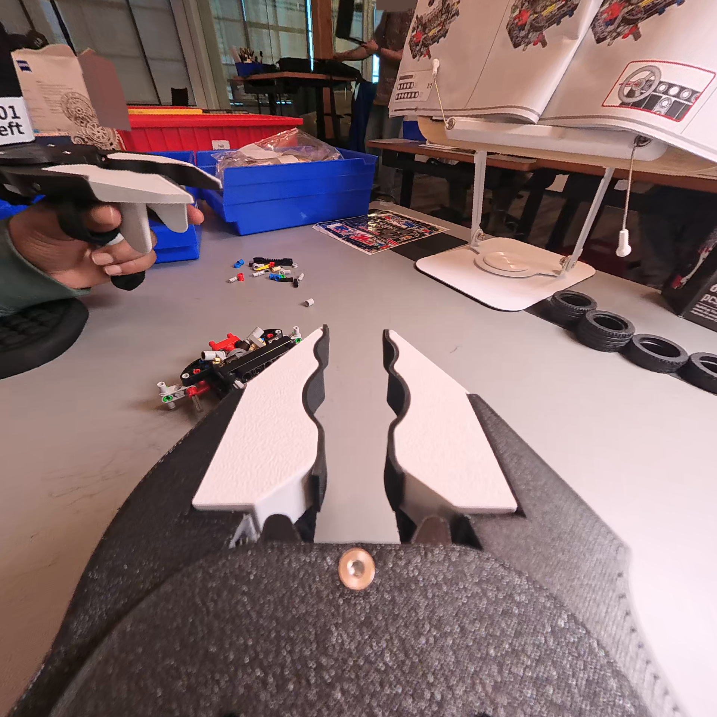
**What's the distance to point <335, 454> from the camera position?
A: 12.3 in
B: 5.2 in
C: 18.9 in
D: 8.0 in**
D

**How much distance lies between point <335, 454> and point <707, 305>, point to point?
A: 16.8 in
B: 8.6 in**
A

**What's the distance between point <66, 251> and point <232, 361>?
A: 5.5 in
B: 7.7 in
C: 3.9 in
D: 10.9 in**
B

**Which is farther away in this picture, point <66, 251> or point <127, 305>?
A: point <127, 305>
B: point <66, 251>**
A

**Please compute the straight-line distance between point <127, 305> and point <381, 208>.
A: 21.2 in
B: 10.4 in**
A

**closest to cam between point <707, 305> and point <381, 208>?
A: point <381, 208>
B: point <707, 305>**
B

